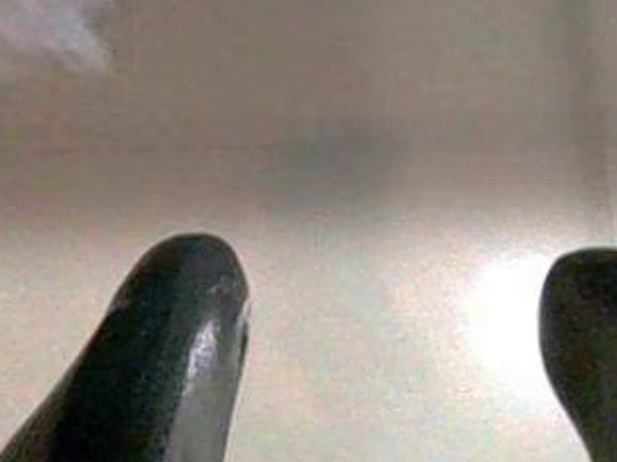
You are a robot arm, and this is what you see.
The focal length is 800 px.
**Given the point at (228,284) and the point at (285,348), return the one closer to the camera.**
point at (228,284)

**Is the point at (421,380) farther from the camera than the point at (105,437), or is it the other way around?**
point at (421,380)

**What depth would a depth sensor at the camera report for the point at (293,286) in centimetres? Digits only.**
65.9

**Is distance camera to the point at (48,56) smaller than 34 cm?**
No

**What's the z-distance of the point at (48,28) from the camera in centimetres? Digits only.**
70.1

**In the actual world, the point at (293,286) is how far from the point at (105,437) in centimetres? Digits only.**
59.7

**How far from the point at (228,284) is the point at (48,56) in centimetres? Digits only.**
67.4

